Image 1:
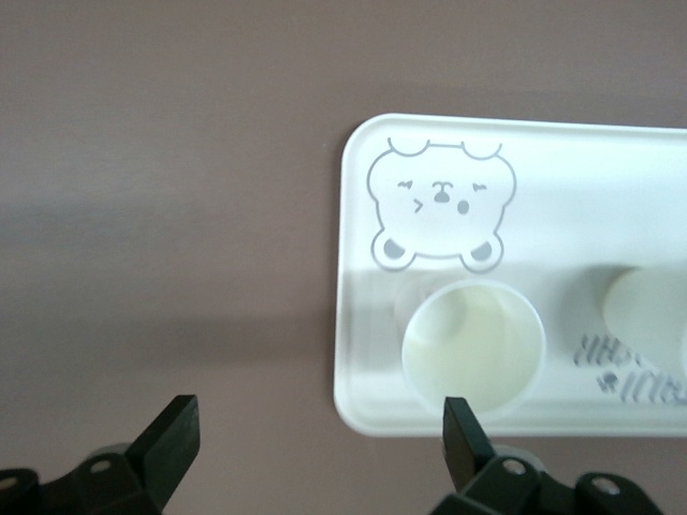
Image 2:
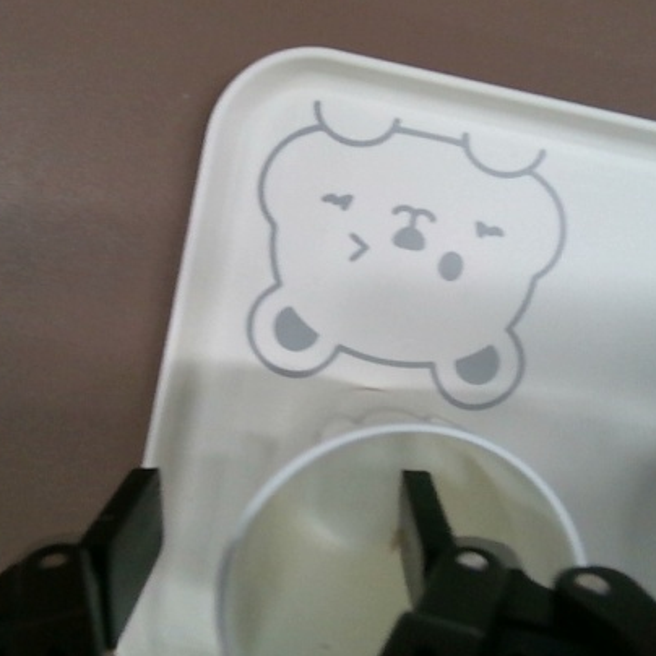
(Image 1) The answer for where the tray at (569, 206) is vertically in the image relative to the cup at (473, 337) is up.
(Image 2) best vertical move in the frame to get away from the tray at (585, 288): down
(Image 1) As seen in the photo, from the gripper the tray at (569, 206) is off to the right.
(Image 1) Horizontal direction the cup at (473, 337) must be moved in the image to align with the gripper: left.
